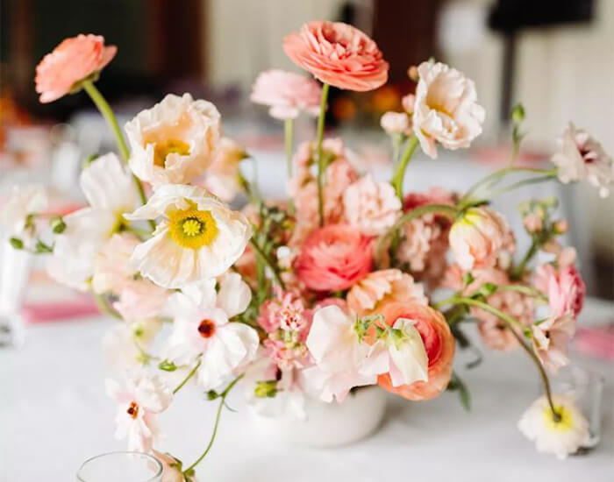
Next: overall length of the drinking glass located at <583, 397>. In m, please.
0.09 m

The pink ranunculus bloom located at <338, 55> vs the drinking glass located at <583, 397>, which is nearer the lens?
the pink ranunculus bloom

How long is the white ceramic vase located at <328, 421> please? In m, please.
0.13 m

